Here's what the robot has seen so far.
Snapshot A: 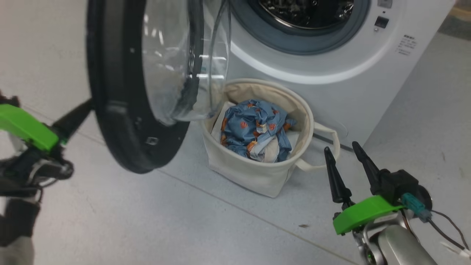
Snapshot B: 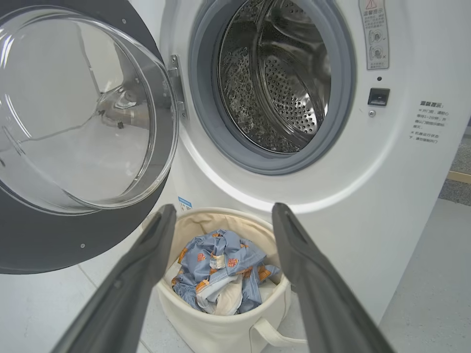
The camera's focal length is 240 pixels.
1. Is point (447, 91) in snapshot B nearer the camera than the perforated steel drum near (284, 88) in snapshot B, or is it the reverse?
Point (447, 91) in snapshot B
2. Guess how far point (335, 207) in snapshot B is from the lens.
Roughly 0.409 m
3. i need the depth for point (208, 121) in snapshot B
Roughly 0.542 m
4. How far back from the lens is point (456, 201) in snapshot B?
Roughly 0.838 m
